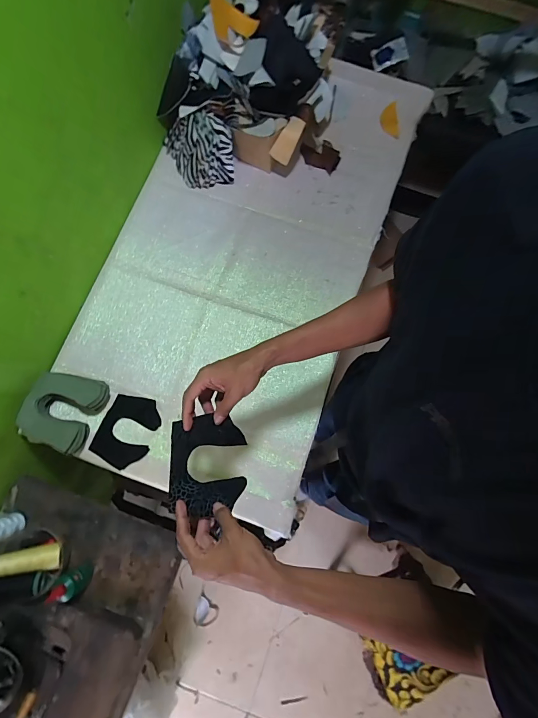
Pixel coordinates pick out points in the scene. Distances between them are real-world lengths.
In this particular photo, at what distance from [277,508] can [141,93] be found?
37.95 inches

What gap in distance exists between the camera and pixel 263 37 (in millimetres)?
750

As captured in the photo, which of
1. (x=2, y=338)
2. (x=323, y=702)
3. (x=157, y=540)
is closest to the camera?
(x=2, y=338)

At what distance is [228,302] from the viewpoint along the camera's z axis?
0.82 m

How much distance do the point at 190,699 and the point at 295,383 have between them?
136.0cm

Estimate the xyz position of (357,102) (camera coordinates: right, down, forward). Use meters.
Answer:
(0.234, -0.673, 0.903)

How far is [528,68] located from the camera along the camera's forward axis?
3.219 ft

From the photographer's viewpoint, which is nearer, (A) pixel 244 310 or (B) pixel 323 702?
(A) pixel 244 310

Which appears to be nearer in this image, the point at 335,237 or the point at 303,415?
the point at 303,415

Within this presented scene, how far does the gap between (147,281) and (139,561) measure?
0.61m

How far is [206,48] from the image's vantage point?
73.5 cm

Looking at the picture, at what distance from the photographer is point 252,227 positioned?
2.825 ft

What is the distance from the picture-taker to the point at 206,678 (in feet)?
4.29

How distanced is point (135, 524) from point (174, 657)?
1.01m

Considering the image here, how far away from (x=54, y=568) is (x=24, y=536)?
0.323 feet

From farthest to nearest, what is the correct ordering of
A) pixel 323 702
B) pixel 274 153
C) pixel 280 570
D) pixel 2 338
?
pixel 323 702, pixel 274 153, pixel 2 338, pixel 280 570

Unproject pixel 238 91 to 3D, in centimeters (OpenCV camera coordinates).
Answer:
(-7.0, -61.2, 78.7)

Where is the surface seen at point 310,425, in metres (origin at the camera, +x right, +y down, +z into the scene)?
(0.093, 0.149, 0.766)

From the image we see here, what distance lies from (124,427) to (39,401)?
0.561 ft

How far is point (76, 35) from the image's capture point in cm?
58.8

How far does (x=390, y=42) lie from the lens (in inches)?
39.07

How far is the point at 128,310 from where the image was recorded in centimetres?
81.3

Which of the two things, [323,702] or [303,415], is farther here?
[323,702]
